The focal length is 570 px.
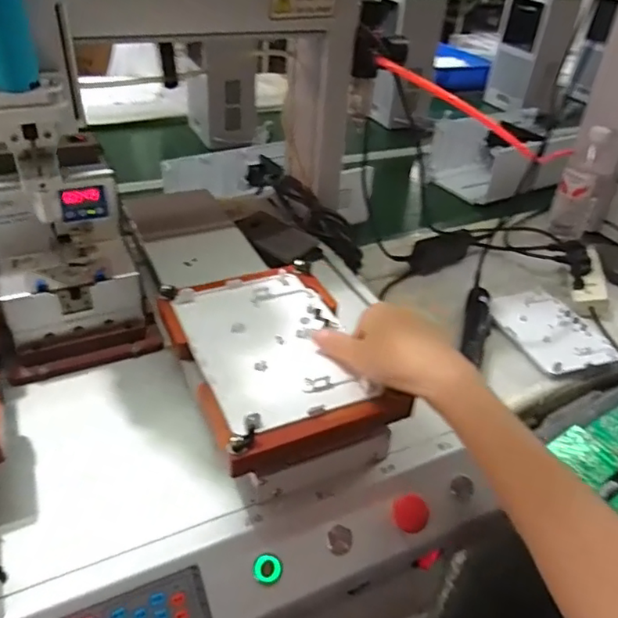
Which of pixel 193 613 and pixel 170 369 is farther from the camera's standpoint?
pixel 170 369

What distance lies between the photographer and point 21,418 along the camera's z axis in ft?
1.618

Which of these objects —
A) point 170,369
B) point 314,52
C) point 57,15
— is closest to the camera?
point 57,15

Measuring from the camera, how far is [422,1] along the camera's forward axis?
1.446 metres

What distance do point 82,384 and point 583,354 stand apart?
0.663 metres

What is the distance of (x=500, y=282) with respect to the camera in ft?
3.356

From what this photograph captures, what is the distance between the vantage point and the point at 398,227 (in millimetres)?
1428

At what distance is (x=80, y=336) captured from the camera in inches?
21.58

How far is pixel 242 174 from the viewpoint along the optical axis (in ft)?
3.697

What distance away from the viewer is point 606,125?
97.9 centimetres

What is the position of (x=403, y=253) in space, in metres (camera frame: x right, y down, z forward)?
(0.159, -0.095, 0.957)

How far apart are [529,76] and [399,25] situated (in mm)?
484

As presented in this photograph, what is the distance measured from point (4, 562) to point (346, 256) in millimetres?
516

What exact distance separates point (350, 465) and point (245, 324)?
0.156 metres

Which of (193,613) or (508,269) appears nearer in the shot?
(193,613)

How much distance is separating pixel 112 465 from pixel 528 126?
4.277 ft

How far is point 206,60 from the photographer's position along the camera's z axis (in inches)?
51.74

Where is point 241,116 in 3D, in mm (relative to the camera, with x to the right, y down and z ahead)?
(-170, -484, 1425)

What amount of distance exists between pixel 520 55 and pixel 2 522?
181.3 cm

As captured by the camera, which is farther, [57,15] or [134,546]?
[57,15]

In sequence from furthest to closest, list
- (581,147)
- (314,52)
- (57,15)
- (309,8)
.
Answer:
(581,147) → (314,52) → (309,8) → (57,15)

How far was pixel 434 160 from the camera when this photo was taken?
1.371m

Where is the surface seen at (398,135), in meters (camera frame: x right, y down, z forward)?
(0.265, -0.512, 1.672)
